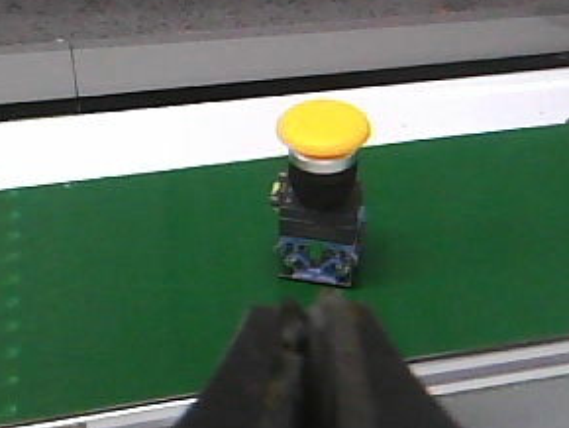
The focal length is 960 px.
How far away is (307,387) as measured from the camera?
112mm

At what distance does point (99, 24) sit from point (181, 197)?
0.202 m

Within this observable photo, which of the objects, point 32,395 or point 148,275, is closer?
point 32,395

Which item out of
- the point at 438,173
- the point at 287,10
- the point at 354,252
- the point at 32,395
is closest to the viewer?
the point at 32,395

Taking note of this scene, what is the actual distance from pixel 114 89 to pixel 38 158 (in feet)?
0.260

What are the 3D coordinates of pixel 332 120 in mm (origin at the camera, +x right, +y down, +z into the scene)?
(20, -38, 390)

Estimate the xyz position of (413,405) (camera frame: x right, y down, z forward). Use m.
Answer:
(0.012, 0.018, 0.092)

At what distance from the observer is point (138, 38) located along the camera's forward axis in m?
0.631

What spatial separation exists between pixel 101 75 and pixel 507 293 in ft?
1.141

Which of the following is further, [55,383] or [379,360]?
[55,383]

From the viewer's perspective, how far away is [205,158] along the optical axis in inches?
24.25

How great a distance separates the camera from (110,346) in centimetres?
39.0

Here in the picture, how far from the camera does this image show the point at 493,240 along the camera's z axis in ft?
1.446

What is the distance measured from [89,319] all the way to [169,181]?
0.099m

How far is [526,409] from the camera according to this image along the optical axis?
455 millimetres

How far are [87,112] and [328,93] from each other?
17.0cm

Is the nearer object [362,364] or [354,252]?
[362,364]

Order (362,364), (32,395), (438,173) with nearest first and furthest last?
1. (362,364)
2. (32,395)
3. (438,173)

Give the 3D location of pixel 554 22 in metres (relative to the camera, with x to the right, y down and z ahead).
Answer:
(0.198, -0.141, 0.697)

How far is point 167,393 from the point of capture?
0.371 meters

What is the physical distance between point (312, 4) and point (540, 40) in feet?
0.605

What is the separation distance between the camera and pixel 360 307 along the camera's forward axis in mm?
115

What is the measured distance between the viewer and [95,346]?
0.390 m
